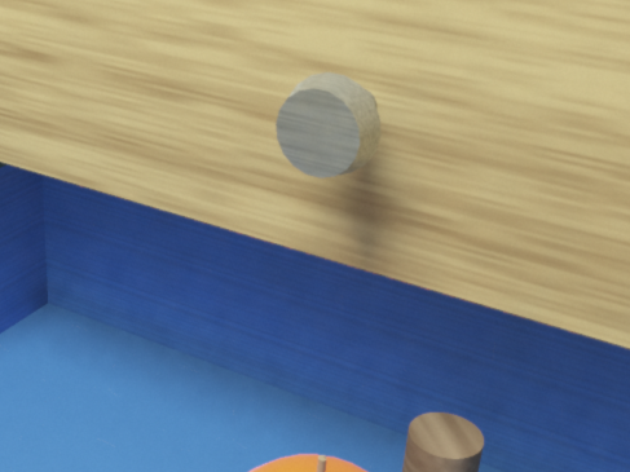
**Farther one, the spot at pixel x=458, y=308 or the spot at pixel x=150, y=8?
Options: the spot at pixel x=150, y=8 | the spot at pixel x=458, y=308**
the spot at pixel x=458, y=308

**Estimate depth: the spot at pixel x=485, y=451.
Options: 0.730m | 0.390m | 2.564m | 1.368m**
0.390m

**Between the spot at pixel x=243, y=272 and the spot at pixel x=12, y=137, what's closest to the camera?
Options: the spot at pixel x=12, y=137 | the spot at pixel x=243, y=272**
the spot at pixel x=12, y=137

**Could you estimate how far the spot at pixel x=47, y=407 is from the camera?
Options: 0.721m | 1.309m | 2.376m | 0.397m**
0.397m

**Is the spot at pixel x=159, y=444 nearer than 0.8m to the camera or not?
Options: Yes | No**
Yes

**The spot at pixel x=12, y=137 from the spot at pixel x=150, y=8, distance?
Options: 0.081m | 0.138m | 0.048m | 0.234m**
0.081m

**Not the pixel distance, the real one: how far is the spot at pixel x=159, y=444 from the spot at pixel x=458, y=308?
Options: 0.242m | 0.035m | 0.067m | 0.127m**
0.127m

